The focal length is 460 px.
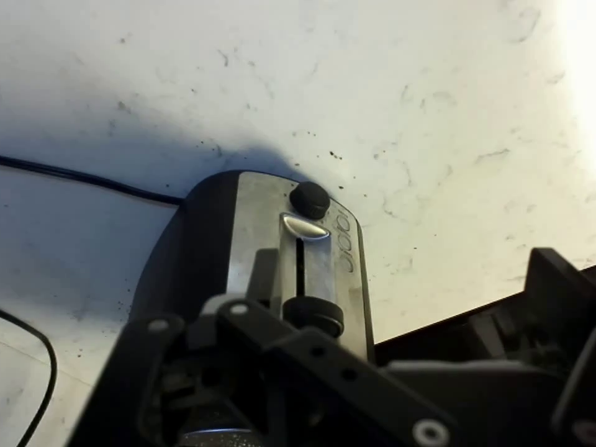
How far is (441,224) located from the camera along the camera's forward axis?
39.5 centimetres

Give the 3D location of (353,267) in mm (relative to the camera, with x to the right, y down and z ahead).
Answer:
(39, 31, 314)

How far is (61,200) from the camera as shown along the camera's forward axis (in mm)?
377

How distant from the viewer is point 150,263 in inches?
14.93

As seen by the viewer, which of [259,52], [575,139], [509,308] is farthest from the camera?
[509,308]

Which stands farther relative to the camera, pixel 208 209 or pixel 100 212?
pixel 100 212

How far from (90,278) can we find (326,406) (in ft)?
1.353

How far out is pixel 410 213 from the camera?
0.387 metres

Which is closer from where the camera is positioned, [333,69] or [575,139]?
[333,69]

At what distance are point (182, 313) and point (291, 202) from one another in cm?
10.6

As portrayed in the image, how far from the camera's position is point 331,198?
1.149 ft

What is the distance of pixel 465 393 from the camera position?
87 mm

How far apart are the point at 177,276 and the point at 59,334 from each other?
11.40 inches

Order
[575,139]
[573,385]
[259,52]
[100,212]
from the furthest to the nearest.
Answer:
[100,212] → [575,139] → [259,52] → [573,385]

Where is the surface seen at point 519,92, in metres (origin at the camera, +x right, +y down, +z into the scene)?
(0.154, -0.092, 0.310)

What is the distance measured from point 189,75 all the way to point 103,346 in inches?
13.73

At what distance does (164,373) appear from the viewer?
97 mm

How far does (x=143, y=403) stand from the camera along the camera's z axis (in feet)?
0.282

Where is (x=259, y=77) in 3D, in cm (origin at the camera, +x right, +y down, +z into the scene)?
(-2.5, -9.7, 30.4)

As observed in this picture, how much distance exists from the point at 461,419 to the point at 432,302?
0.407 m

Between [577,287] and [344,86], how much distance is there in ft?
0.719

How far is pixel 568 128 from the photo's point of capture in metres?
0.330

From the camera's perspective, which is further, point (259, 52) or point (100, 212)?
point (100, 212)
